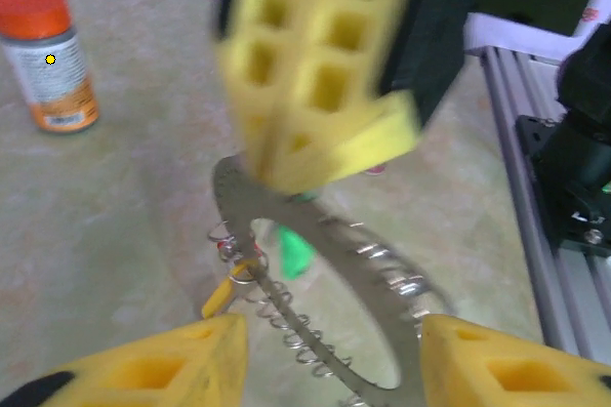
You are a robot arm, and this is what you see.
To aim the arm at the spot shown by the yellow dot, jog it 0.22 metres to the left and 0.00 metres up.
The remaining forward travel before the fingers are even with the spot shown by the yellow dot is 0.25 metres.
